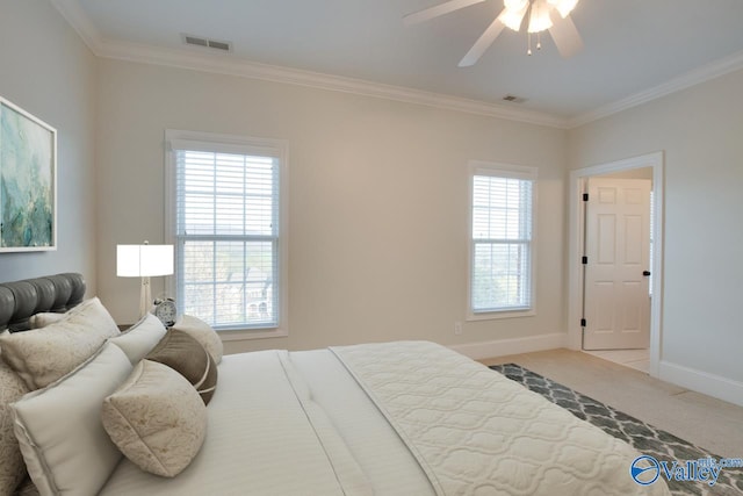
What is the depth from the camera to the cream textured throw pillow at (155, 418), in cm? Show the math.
Edges: (115, 391), (191, 463)
True span across the line of sight ≈ 28.9 cm
Apparent span = sqrt((191 - 115)^2 + (463 - 391)^2) = 105 px
Focal length ≈ 350 px
Distance = focal length * true span / apparent span = 350 * 28.9 / 105 = 96.3 cm
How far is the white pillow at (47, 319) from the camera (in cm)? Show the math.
Edges: (29, 323), (65, 313)
True span across the line of sight ≈ 15.2 cm
Apparent span = sqrt((65 - 29)^2 + (323 - 313)^2) = 37 px
Distance = focal length * true span / apparent span = 350 * 15.2 / 37 = 143.8 cm
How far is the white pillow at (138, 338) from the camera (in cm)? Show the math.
Edges: (123, 351), (161, 321)
True span across the line of sight ≈ 21.1 cm
Apparent span = sqrt((161 - 123)^2 + (351 - 321)^2) = 48 px
Distance = focal length * true span / apparent span = 350 * 21.1 / 48 = 153.9 cm
